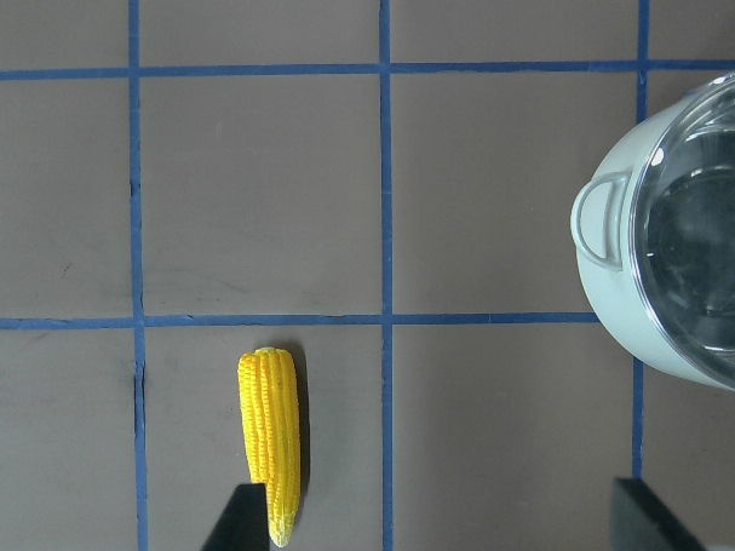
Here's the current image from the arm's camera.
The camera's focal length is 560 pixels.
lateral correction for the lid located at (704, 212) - right
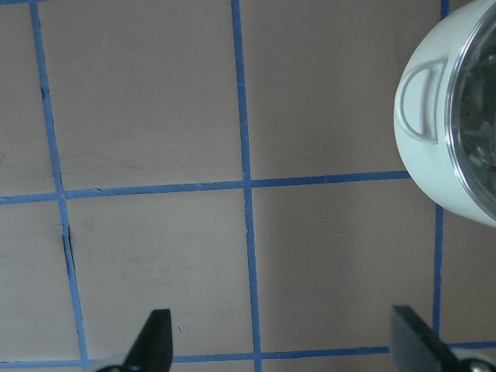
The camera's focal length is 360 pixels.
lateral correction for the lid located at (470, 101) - right
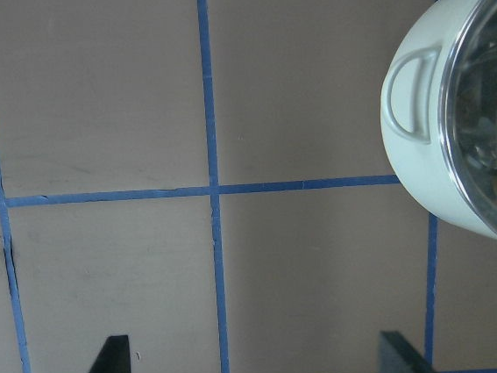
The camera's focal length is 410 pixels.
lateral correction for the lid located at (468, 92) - right
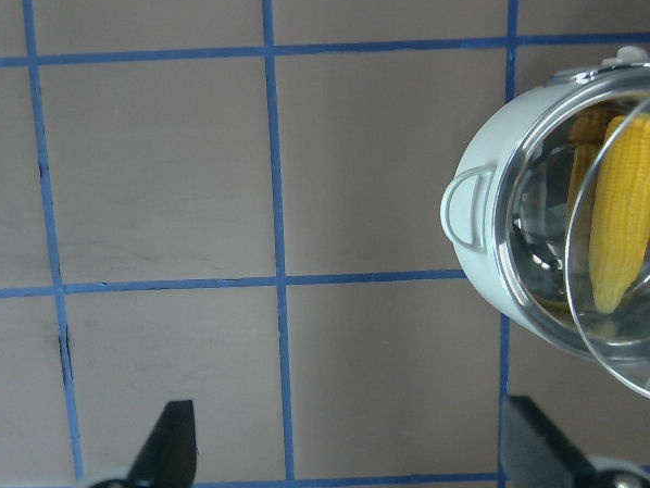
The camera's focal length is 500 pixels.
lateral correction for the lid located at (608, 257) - right
